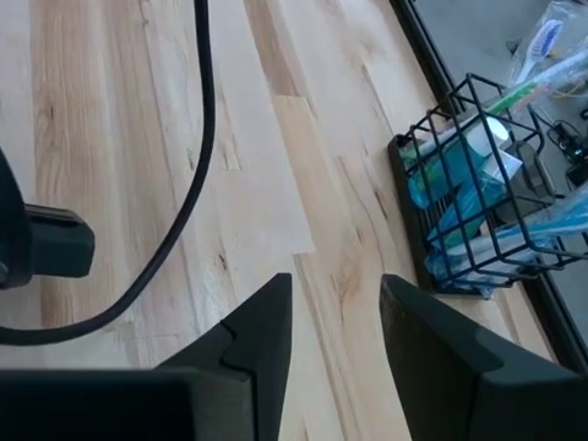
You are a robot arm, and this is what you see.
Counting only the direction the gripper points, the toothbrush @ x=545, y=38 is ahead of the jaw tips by 0.24 meters.
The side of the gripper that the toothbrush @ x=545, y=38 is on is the right.
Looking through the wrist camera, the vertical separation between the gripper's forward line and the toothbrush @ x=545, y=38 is 0.08 meters up.
